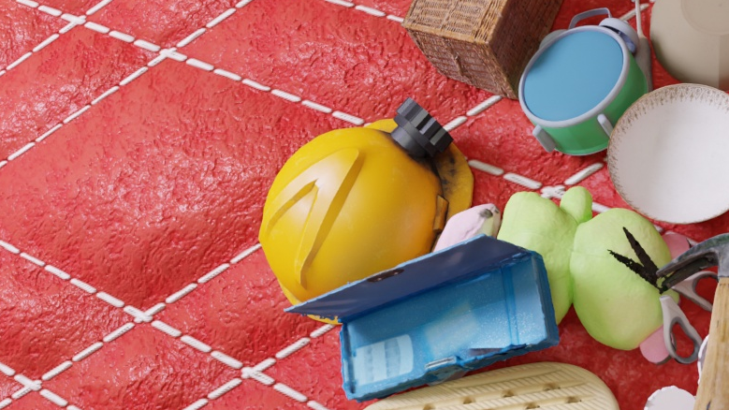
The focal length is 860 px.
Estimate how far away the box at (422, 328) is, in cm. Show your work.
Endpoints: (287, 311), (558, 340)
Real span ≈ 24.8 cm
Apparent span = √((558 − 287)² + (340 − 311)²) = 273 px
Depth = focal length × real span / apparent span = 860 × 24.8 / 273 = 78.1 cm
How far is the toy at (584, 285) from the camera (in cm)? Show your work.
Endpoints: (497, 234), (663, 314)
Real span ≈ 17.8 cm
Apparent span = √((663 − 497)² + (314 − 234)²) = 184 px
Depth = focal length × real span / apparent span = 860 × 17.8 / 184 = 83.2 cm
